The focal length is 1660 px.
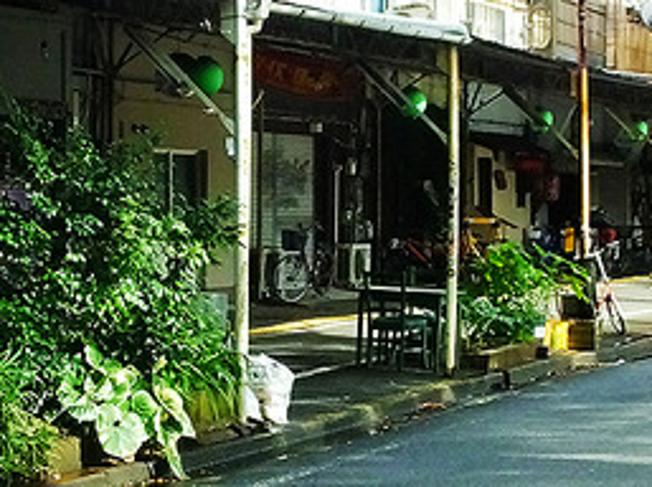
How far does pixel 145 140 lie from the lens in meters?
12.2

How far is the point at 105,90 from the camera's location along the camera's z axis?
2183cm

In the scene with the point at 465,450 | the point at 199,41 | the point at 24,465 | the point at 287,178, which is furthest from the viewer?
the point at 287,178

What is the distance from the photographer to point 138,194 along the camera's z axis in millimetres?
11683

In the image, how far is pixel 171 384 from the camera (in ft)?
38.4

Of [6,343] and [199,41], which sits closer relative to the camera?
[6,343]

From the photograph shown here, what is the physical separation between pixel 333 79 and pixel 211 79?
30.4 feet

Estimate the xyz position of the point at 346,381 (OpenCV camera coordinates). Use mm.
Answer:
(192, 1333, 16074)

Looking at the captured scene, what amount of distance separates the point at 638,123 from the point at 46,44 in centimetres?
1481

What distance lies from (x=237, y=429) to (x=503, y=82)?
8841mm

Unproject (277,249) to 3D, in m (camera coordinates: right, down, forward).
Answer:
(-0.75, 0.10, 25.81)

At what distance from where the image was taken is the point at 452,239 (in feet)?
54.2

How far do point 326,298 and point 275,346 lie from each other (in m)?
7.28

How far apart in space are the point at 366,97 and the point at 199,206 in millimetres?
16046

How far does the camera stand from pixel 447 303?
16782 millimetres

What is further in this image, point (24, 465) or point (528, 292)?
point (528, 292)

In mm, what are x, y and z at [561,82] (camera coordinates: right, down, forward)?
(3158, -2164, 22383)

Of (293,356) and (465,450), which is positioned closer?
(465,450)

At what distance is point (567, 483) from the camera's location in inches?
421

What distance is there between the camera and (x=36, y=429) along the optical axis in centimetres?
1031

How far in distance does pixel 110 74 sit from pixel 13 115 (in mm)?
10234

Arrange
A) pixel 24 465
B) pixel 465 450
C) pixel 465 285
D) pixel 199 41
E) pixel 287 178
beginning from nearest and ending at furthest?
pixel 24 465
pixel 465 450
pixel 465 285
pixel 199 41
pixel 287 178
